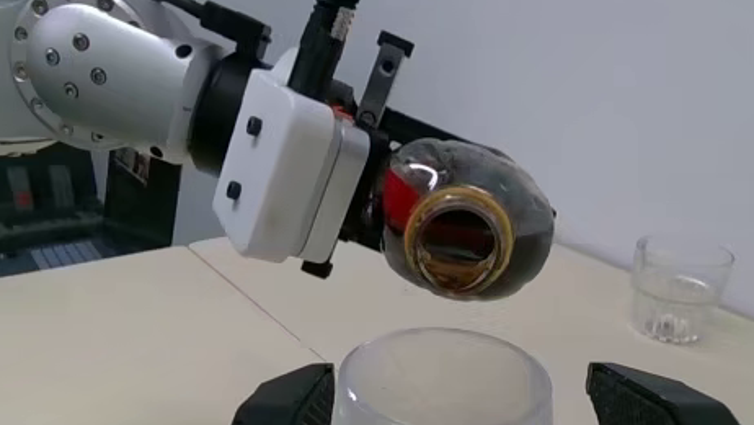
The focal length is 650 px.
Q1. Width across the bottle, please.
A1. about 5.2 cm

Q2. i need the depth for the bottle
A2. about 19.3 cm

